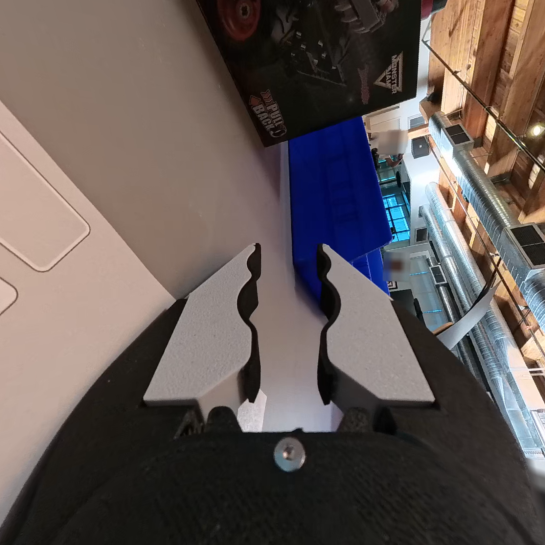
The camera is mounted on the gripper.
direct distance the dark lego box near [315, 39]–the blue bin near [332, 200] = 14.1 cm.
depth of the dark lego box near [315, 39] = 18.5 cm.
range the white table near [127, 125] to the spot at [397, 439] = 12.6 cm.
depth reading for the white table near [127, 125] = 9.9 cm.
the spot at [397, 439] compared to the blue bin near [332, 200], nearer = The spot at [397, 439].
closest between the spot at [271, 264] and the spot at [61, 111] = The spot at [61, 111].
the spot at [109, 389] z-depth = 6.7 cm.
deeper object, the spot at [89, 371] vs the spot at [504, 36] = The spot at [504, 36].
